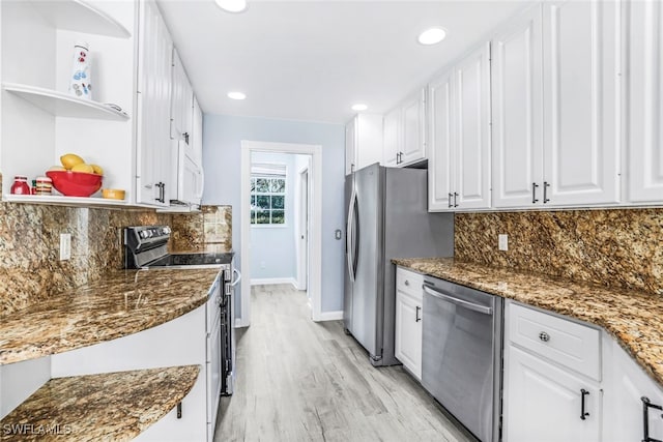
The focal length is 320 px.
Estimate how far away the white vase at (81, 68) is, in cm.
127.8
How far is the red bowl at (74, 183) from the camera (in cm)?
119.4
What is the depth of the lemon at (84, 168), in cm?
122.9
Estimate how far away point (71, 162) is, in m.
1.242
